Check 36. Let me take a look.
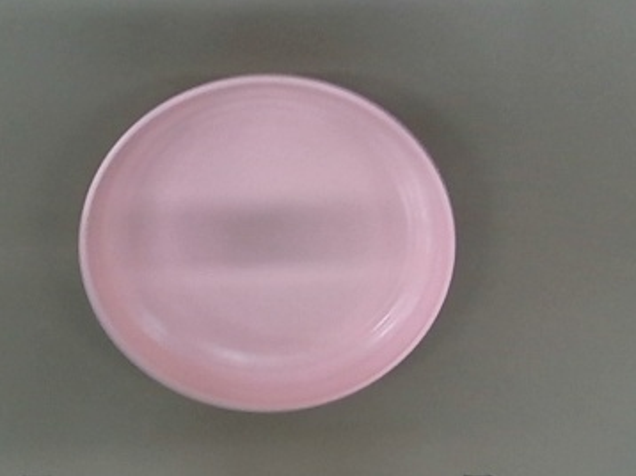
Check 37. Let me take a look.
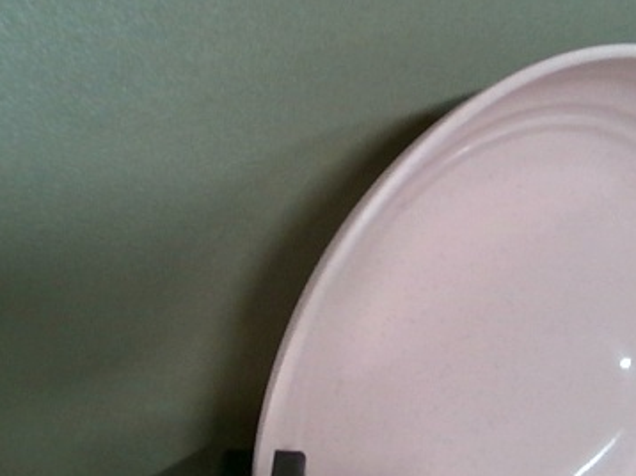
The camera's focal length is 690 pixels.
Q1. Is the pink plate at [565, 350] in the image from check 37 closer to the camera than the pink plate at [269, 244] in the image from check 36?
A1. yes

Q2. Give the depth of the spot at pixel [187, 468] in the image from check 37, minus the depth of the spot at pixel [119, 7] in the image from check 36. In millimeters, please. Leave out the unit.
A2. -173

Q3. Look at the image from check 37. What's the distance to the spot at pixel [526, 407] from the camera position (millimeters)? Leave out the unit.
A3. 190

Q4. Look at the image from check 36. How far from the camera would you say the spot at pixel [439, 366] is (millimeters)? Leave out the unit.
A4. 435

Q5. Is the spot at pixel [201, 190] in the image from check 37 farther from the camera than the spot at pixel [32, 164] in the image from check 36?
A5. no

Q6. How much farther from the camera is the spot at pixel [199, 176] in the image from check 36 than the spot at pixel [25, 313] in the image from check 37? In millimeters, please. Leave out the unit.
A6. 231

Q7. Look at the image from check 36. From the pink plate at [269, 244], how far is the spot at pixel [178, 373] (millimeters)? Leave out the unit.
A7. 95

